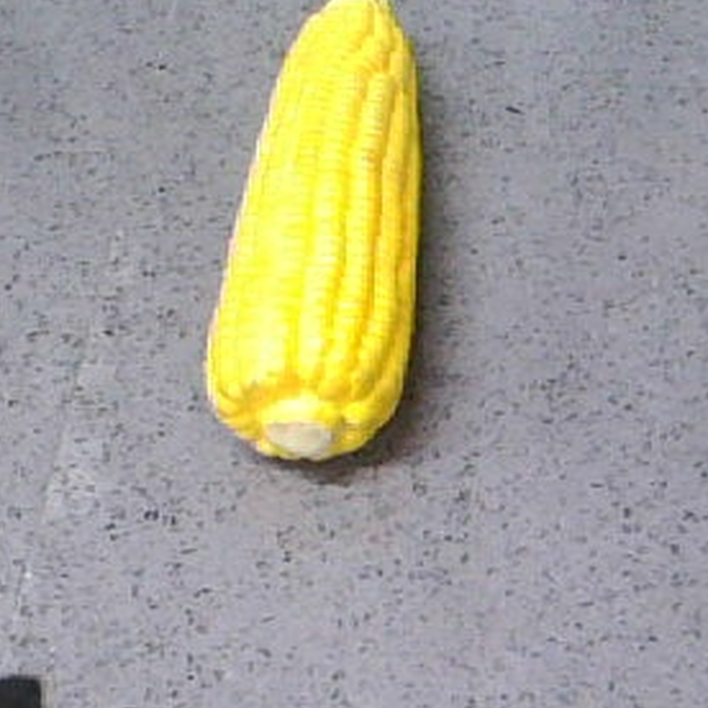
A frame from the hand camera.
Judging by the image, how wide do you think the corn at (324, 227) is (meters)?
0.049 meters
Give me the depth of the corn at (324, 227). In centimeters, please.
32.3 centimeters
